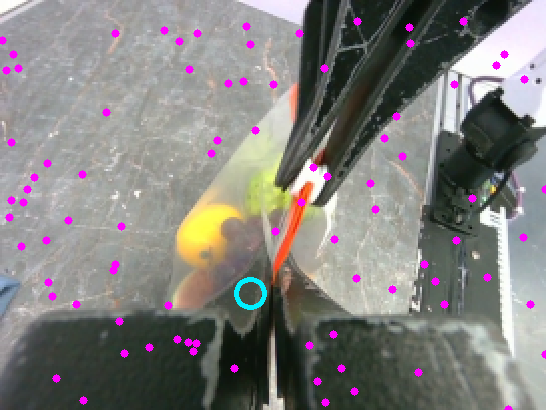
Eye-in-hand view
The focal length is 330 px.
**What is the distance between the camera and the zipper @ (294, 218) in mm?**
It's about 120mm away.

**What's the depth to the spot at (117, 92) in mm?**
Roughly 480mm.

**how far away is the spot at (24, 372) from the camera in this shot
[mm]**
It's 31mm away.

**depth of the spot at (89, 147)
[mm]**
Approximately 420mm.

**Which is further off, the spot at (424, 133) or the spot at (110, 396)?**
The spot at (424, 133) is the farther one.

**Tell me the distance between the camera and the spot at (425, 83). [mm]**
I'd estimate 97mm.

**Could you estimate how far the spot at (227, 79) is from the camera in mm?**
It's roughly 542mm from the lens.

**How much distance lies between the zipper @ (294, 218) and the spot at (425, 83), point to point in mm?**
The distance is about 60mm.

